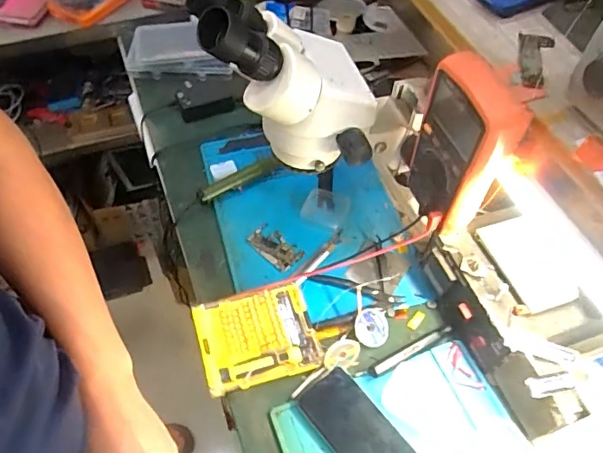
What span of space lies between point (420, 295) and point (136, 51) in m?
0.64

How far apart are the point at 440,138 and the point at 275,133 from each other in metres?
0.18

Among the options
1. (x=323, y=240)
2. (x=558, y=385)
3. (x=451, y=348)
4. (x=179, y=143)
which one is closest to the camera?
(x=558, y=385)

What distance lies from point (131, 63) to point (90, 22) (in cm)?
11.5

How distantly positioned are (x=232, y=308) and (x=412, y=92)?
0.34 meters

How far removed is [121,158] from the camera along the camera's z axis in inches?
53.63

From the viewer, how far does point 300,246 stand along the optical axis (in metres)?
0.68

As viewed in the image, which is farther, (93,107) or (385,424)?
(93,107)

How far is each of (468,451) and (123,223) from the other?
119.0 centimetres

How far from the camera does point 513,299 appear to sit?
556 mm

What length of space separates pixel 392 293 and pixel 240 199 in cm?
25.1

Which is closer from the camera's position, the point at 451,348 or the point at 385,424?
the point at 385,424

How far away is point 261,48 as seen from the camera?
0.46 m

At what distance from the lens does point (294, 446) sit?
53.2 centimetres

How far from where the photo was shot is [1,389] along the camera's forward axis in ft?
0.90

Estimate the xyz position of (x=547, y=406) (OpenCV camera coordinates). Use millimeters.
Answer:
(252, 186, 523)

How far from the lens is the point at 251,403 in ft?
1.83

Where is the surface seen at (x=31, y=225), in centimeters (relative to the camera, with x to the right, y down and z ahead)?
(-21.2, -0.1, 38.0)

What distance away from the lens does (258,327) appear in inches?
23.27

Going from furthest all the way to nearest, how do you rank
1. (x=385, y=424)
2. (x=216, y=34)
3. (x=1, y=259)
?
(x=385, y=424)
(x=216, y=34)
(x=1, y=259)

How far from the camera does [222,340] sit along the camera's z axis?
578 millimetres

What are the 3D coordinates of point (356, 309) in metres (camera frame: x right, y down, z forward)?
(0.067, 0.103, 0.618)

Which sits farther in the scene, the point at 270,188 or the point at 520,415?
the point at 270,188
